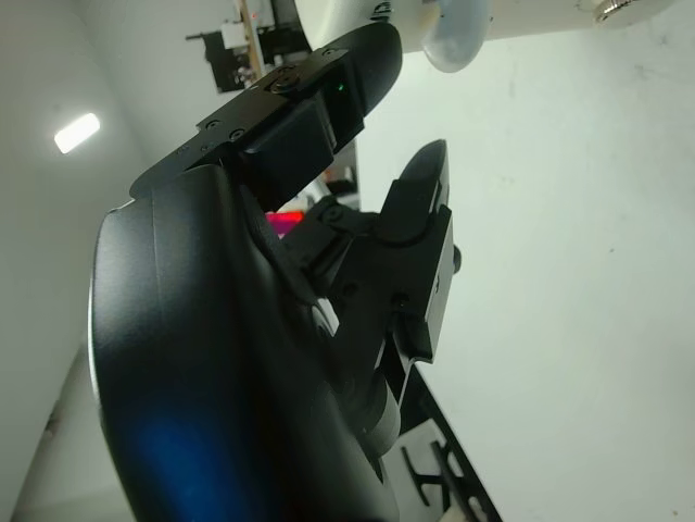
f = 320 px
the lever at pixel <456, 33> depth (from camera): 10.2 cm
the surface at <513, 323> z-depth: 33.9 cm
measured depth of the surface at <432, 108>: 37.4 cm
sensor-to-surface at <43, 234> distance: 247.8 cm
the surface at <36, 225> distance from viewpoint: 241.9 cm
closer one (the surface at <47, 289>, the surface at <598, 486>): The surface at <598, 486>
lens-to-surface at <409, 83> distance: 40.8 cm
